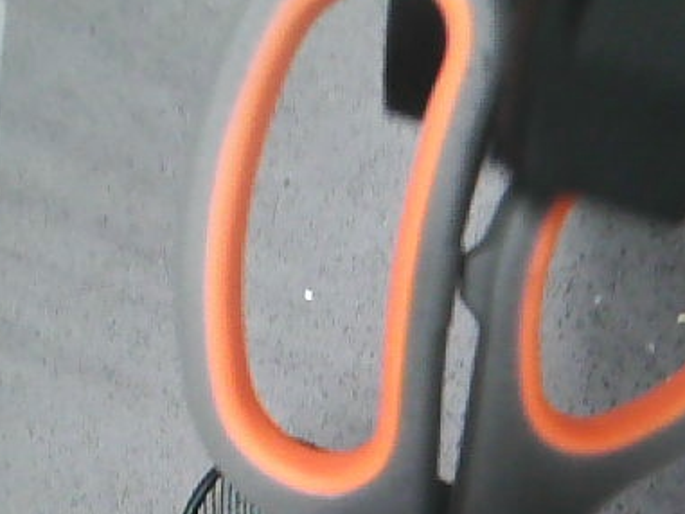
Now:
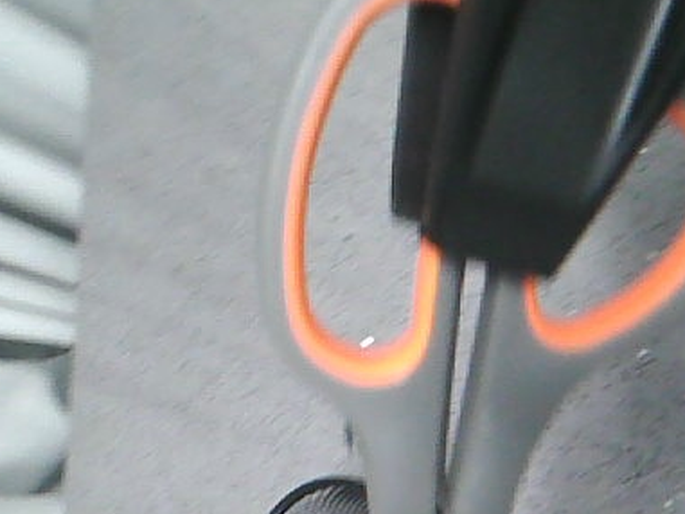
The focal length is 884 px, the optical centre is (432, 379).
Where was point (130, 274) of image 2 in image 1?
[52, 228]
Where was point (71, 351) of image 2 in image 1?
out of view
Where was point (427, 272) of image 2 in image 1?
moved
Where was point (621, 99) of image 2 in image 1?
moved
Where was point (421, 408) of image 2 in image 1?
moved
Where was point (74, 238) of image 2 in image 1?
out of view
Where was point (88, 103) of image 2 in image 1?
[5, 46]
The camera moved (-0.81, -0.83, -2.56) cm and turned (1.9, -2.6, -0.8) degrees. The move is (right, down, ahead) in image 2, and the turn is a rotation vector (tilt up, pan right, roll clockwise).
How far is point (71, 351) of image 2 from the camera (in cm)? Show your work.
Same point in image 1: out of view, so can't triangulate
Estimated depth ~ 65.1 cm
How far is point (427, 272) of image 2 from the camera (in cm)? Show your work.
Same point in image 1: it moved, so can't triangulate
Estimated depth ~ 13.9 cm
